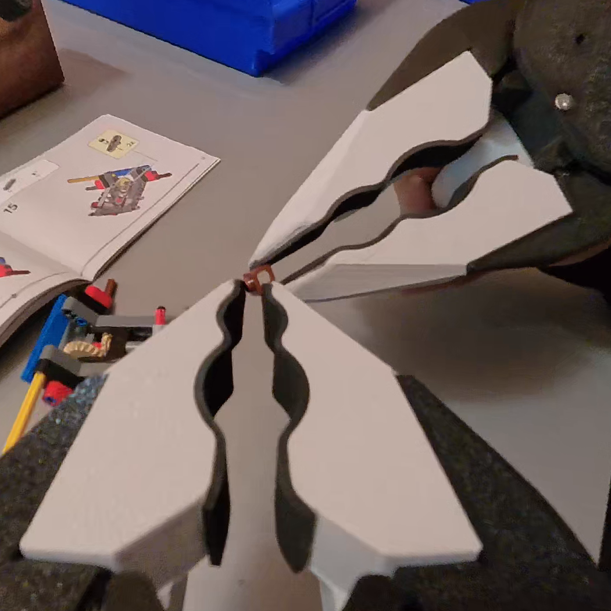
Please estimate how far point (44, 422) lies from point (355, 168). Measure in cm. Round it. 12 cm
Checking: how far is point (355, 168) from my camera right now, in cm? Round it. 16 cm
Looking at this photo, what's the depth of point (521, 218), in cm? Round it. 16 cm
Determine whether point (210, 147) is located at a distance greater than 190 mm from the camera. yes
